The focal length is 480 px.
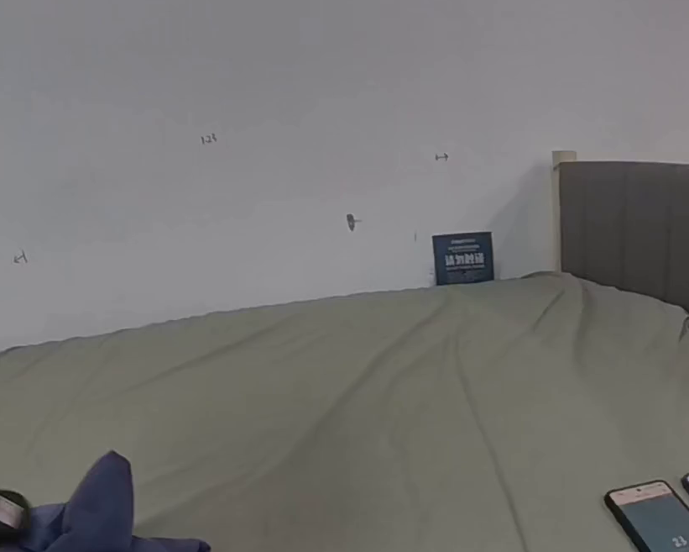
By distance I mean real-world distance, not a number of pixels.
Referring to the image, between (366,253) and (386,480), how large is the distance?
94.7 centimetres

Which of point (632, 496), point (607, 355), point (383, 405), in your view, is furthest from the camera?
point (607, 355)

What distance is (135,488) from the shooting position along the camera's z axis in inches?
17.18

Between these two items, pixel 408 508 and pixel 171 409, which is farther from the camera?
pixel 171 409

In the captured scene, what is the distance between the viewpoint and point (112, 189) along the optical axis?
1241mm

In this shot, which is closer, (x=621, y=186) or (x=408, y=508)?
(x=408, y=508)

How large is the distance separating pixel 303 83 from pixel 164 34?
0.402 meters

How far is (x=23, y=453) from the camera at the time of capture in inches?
20.71

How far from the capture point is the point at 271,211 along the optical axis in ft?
4.268

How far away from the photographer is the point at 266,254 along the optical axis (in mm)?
1319

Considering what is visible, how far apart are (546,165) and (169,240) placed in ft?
3.608

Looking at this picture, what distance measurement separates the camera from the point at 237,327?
3.386 feet

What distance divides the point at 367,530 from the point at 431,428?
18.3 centimetres

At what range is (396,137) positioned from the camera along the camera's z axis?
4.274 ft

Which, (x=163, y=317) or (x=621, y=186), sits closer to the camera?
(x=621, y=186)

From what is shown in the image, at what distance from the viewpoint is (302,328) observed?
95.0 centimetres

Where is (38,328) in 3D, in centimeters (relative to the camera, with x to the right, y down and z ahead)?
(-94.4, 11.7, 127.3)

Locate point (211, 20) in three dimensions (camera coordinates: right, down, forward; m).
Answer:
(-0.317, -0.723, 1.193)

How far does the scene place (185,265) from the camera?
1.298 meters

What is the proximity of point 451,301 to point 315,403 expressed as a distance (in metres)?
0.542

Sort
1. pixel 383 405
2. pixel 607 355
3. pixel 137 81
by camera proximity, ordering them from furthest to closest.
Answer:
1. pixel 137 81
2. pixel 607 355
3. pixel 383 405

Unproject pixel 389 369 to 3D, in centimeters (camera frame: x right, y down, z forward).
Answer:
(6.8, 13.4, 69.5)

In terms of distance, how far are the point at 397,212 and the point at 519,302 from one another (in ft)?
1.557
